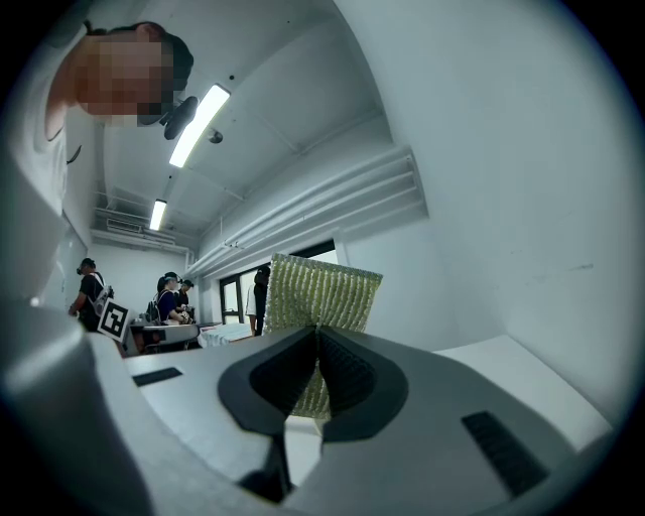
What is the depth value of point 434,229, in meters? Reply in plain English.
The depth of point 434,229 is 1.183 meters.
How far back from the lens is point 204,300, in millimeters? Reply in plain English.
Relative to the camera, point 204,300 sits at a depth of 3463 millimeters.
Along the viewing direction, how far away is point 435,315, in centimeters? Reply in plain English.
Seen from the camera, point 435,315 lies at a depth of 113.0 centimeters.
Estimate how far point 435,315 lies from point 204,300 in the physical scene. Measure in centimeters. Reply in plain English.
Point 435,315 lies at a distance from point 204,300 of about 489.3 centimeters.
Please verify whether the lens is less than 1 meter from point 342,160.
No.
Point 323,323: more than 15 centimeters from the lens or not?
No.
